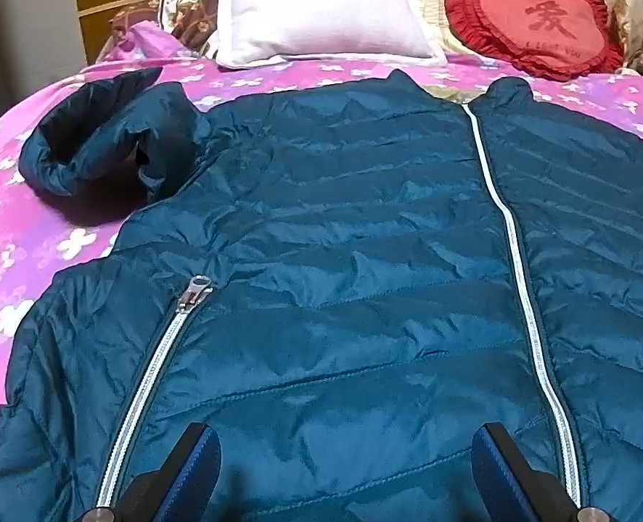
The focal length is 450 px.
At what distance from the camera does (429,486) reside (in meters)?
0.14

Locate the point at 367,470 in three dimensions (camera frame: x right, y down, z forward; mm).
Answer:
(16, 76, 148)

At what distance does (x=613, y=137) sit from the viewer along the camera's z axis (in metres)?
0.43

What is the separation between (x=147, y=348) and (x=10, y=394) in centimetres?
7.1

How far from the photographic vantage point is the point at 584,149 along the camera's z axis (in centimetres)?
41.3

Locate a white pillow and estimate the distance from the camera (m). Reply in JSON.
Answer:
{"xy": [317, 1], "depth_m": 0.729}

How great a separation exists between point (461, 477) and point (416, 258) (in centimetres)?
13.4

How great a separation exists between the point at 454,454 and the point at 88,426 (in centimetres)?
15.2

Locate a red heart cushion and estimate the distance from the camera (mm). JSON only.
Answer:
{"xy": [535, 19], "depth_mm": 847}

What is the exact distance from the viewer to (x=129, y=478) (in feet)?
0.47

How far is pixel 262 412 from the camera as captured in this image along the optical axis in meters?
0.16

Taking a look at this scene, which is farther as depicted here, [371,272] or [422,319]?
[371,272]

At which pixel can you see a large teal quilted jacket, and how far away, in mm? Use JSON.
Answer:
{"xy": [361, 277], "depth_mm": 236}

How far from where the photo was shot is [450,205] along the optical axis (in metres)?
0.31

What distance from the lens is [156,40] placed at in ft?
2.62

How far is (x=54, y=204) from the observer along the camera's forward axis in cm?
38.9

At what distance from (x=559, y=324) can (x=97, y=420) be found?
235 mm

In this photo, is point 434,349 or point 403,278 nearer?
point 434,349

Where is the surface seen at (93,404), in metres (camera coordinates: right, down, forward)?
(-0.099, 0.059, 0.168)

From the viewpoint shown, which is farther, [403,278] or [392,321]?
[403,278]
